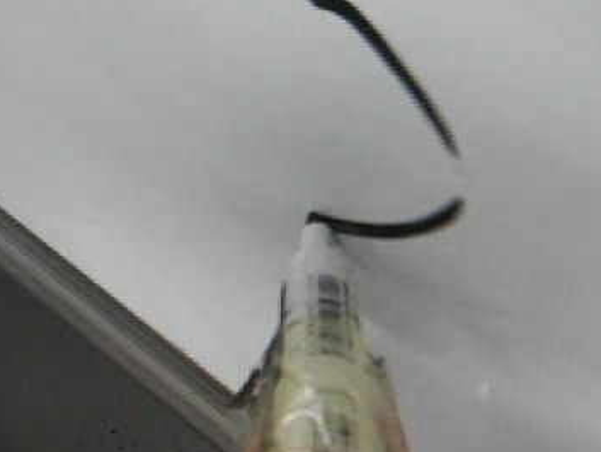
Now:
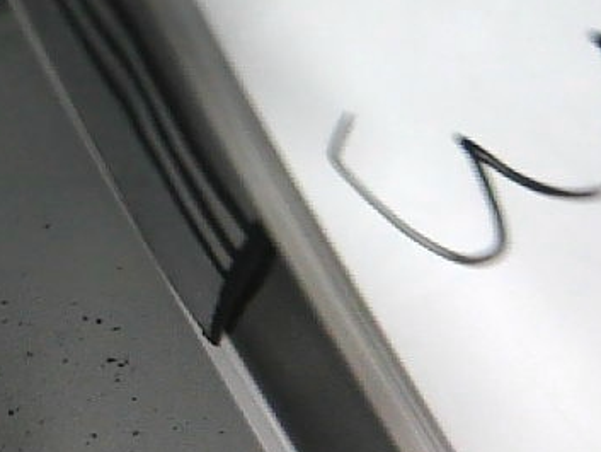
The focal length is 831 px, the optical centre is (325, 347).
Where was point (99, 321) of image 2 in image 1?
hidden
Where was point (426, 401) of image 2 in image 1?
out of view
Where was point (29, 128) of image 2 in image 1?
hidden
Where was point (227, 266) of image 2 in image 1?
hidden
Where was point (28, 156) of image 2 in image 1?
hidden
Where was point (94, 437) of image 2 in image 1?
out of view
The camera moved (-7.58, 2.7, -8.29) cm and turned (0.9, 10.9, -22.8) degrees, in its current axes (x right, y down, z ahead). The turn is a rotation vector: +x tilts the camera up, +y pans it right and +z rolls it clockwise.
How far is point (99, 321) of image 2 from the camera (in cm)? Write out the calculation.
Same point in image 1: hidden, so can't triangulate
Depth by eye ≈ 110.5 cm
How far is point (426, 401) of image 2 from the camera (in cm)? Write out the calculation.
Same point in image 1: out of view, so can't triangulate
Depth by eye ≈ 29.5 cm
